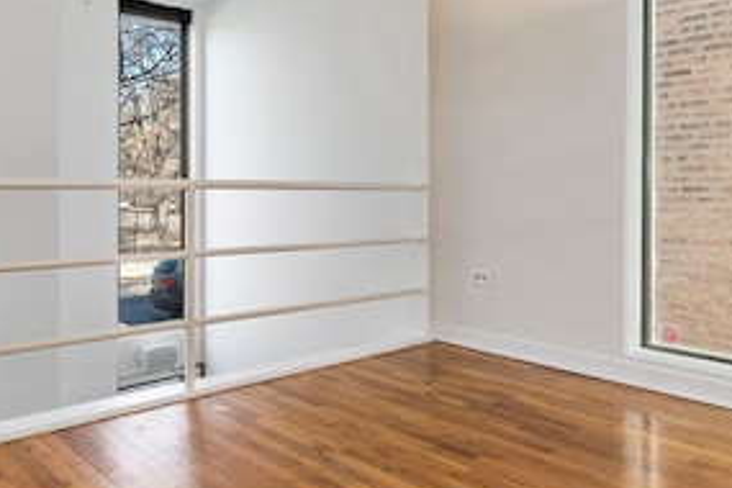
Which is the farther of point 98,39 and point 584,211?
point 98,39

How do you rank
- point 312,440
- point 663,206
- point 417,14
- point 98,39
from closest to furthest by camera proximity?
point 312,440 → point 663,206 → point 417,14 → point 98,39

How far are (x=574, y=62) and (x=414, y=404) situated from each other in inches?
71.5

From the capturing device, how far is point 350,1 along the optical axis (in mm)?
4152

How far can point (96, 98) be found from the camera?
4614 mm

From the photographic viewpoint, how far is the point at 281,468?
2.07 m

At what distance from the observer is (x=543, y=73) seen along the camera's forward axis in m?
3.32

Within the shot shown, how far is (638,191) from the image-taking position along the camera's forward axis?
3.12m

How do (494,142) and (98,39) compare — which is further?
(98,39)

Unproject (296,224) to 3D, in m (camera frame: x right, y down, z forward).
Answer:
(-0.53, -0.16, 4.61)

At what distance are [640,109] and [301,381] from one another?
6.66 feet

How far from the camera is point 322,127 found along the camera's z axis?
14.4ft

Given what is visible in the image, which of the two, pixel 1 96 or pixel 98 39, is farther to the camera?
pixel 98 39

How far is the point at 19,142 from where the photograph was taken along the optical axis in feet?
11.8

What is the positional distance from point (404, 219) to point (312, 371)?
120cm

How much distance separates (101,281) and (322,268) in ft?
5.52

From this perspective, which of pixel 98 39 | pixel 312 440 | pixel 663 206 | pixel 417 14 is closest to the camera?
pixel 312 440

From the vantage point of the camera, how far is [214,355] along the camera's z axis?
5.40 metres

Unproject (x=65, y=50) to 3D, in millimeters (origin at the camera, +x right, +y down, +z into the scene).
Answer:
(-2246, -1450, 4421)

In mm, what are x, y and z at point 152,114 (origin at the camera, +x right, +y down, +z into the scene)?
(-1825, -1113, 5165)

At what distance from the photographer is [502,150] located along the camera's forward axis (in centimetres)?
353

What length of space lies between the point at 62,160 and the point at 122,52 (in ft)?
3.50

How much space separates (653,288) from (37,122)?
3496 mm
